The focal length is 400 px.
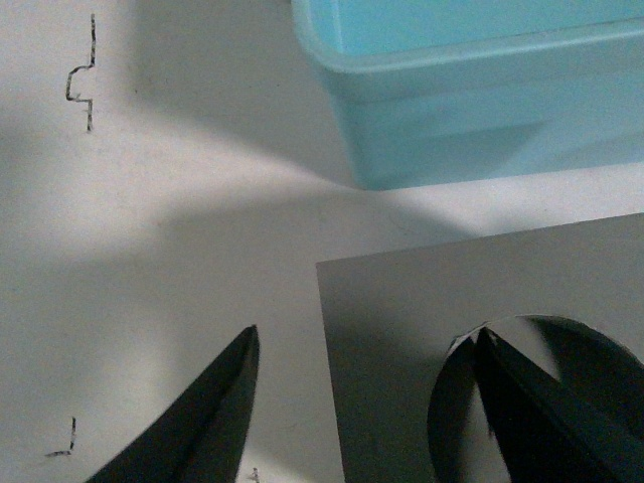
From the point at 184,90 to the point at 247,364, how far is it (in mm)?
170

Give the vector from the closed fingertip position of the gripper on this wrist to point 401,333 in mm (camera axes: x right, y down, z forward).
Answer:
(10, -2, -9)

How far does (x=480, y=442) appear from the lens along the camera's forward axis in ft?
0.316

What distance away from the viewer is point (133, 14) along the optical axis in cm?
22.2

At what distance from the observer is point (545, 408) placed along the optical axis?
0.073 m

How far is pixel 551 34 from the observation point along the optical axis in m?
0.078

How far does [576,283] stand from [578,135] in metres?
0.067

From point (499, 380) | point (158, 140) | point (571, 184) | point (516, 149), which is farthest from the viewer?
point (158, 140)

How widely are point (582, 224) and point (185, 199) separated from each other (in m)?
0.164

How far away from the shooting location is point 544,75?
9.0 centimetres

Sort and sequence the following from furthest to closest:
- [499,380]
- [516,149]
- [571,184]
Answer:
1. [571,184]
2. [516,149]
3. [499,380]

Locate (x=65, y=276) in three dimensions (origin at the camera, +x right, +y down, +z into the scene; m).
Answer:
(-0.124, 0.014, 0.194)

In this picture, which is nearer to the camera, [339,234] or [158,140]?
[339,234]

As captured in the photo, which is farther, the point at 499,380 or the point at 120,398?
the point at 120,398

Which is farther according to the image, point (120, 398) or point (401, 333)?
point (120, 398)

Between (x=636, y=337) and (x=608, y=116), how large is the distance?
2.68 inches

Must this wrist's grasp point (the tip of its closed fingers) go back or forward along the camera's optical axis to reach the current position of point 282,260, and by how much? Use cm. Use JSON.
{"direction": "forward", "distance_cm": 8.2}

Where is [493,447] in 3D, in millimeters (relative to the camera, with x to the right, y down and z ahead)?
(42, 48, 96)

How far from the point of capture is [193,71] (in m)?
0.210

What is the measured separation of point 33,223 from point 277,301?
0.435 feet

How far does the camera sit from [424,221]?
180 mm

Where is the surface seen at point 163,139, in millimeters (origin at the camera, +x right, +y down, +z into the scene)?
(-80, -55, 203)

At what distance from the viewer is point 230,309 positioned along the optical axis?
0.182 m

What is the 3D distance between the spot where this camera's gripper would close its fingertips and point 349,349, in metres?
0.009

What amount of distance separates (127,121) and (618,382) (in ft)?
0.746

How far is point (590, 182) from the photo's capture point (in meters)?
0.175

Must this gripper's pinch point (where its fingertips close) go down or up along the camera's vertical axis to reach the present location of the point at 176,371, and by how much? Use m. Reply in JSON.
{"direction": "down", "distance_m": 0.034}
